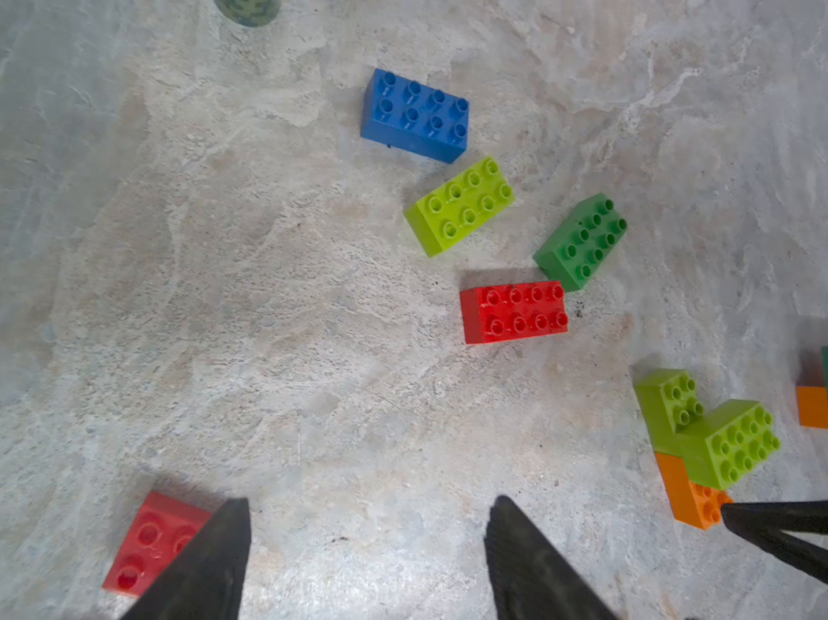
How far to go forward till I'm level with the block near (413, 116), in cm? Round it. approx. 18 cm
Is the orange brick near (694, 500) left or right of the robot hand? right
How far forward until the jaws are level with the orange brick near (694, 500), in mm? approx. 106 mm
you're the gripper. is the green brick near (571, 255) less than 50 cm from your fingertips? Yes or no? yes
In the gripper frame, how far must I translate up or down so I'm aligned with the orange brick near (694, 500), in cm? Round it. down 14 cm
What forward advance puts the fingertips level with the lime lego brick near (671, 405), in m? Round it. approx. 0.14 m
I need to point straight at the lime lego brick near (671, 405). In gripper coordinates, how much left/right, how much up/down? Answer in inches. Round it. right 8 in, down 4 in
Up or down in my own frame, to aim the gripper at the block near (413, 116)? up
